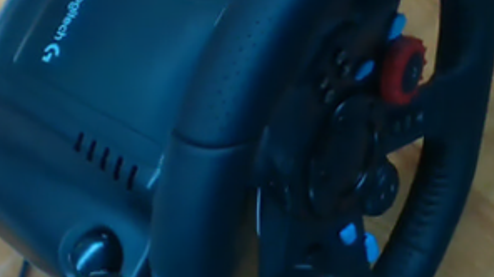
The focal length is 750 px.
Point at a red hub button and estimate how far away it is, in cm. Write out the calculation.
Location: (399, 72)
Edges: (393, 103), (410, 37)
Span in pixels = √((410 − 393)² + (103 − 37)²) = 68 px
Real span ≈ 3.4 cm
Depth = focal length × real span / span in pixels = 750 × 3.4 / 68 = 37.5 cm
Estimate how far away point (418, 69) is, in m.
0.388
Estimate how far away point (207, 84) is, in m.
0.267
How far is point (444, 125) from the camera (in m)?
0.443
